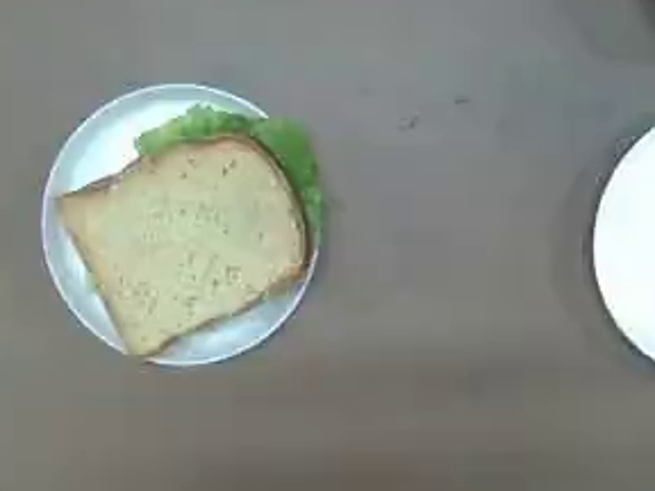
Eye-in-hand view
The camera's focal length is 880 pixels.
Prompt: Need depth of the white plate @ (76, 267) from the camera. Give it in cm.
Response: Roughly 58.4 cm.

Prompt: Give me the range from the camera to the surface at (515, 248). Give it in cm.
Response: Roughly 59.8 cm.

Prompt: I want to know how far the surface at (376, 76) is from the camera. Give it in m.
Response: Roughly 0.593 m.

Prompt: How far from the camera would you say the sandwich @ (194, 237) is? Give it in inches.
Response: Roughly 21.0 in.

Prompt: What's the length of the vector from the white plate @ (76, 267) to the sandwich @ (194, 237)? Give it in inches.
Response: Roughly 4.1 in.

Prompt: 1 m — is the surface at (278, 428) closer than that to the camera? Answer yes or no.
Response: Yes.

